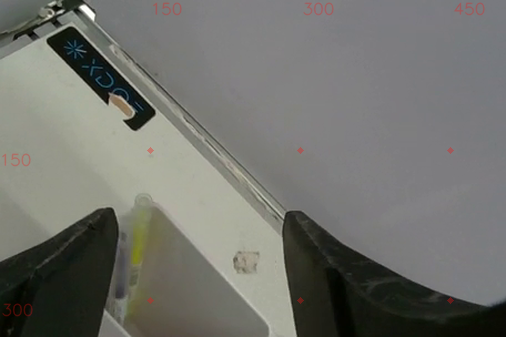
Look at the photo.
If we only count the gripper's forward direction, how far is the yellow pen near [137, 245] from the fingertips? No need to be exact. 28 mm
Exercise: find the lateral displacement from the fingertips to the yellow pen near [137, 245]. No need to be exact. 34 mm left
